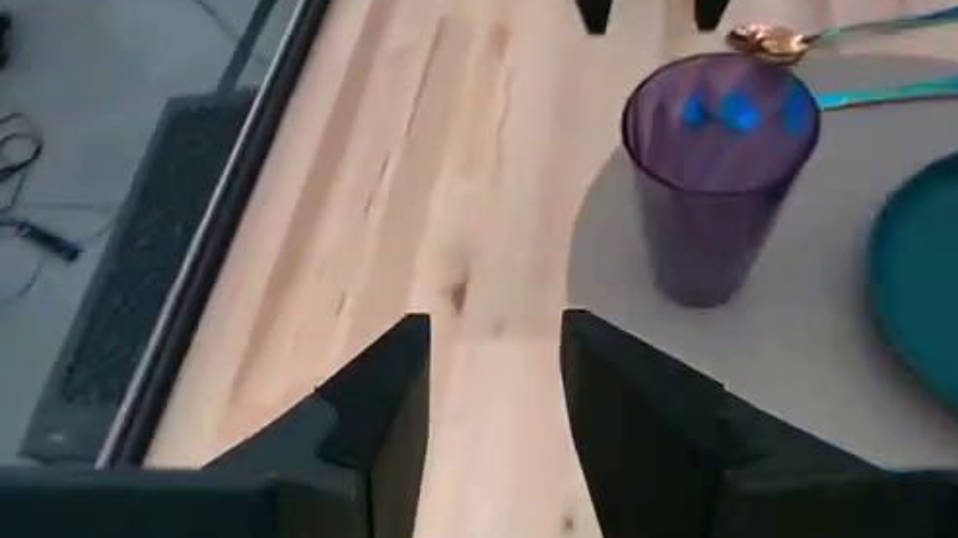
Counting only the direction the gripper points, the cup at (718, 171) is ahead of the jaw tips by 22.9cm.
The side of the gripper that the cup at (718, 171) is on is the right.
